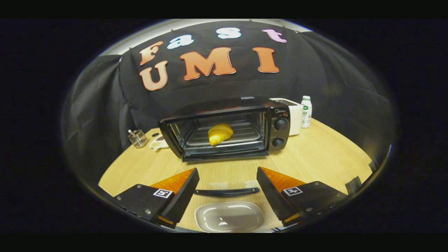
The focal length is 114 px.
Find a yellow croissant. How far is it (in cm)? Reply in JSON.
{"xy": [219, 133], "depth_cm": 34.8}
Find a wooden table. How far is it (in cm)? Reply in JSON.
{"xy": [315, 157], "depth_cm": 29.2}
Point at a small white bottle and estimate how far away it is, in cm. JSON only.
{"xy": [306, 112], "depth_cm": 44.5}
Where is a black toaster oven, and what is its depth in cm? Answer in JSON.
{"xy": [276, 122], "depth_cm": 28.6}
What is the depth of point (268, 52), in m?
0.59
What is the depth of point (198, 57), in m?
0.64
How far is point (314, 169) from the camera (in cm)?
24.8
